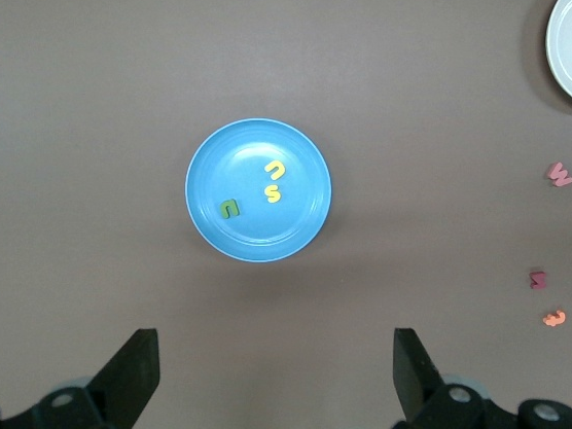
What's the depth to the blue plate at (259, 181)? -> It's about 56.0 centimeters away.
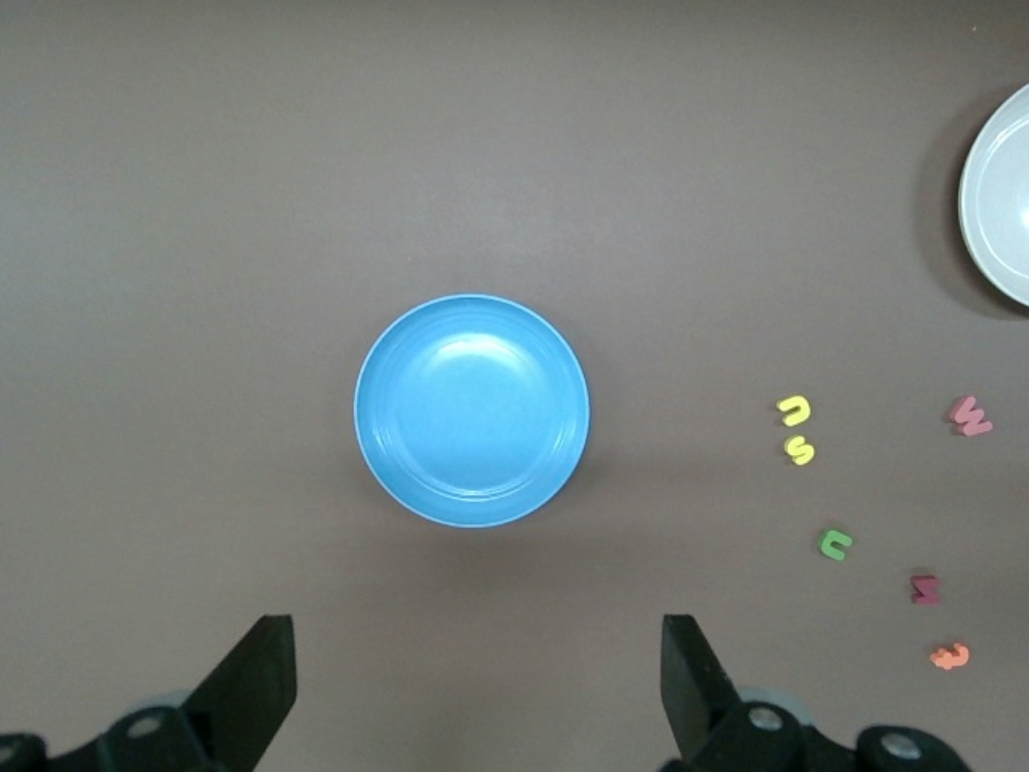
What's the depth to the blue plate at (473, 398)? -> It's about 54.2 centimeters away.
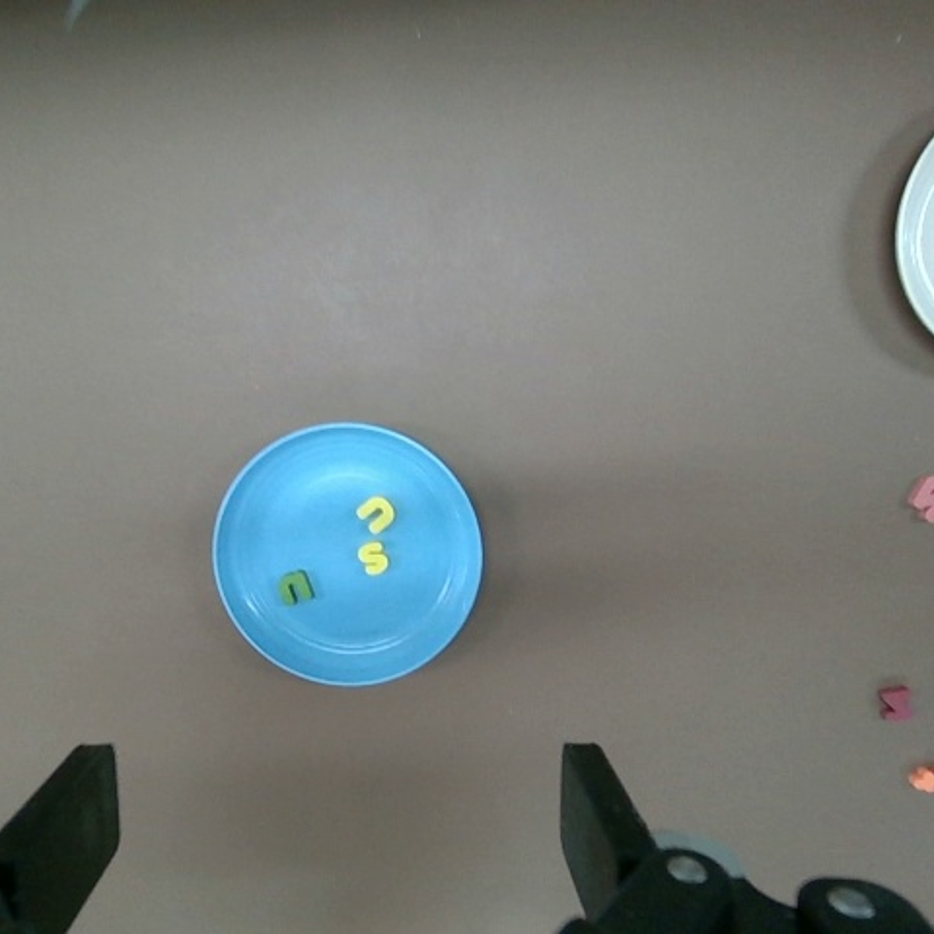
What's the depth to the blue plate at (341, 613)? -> It's about 57.7 centimeters away.
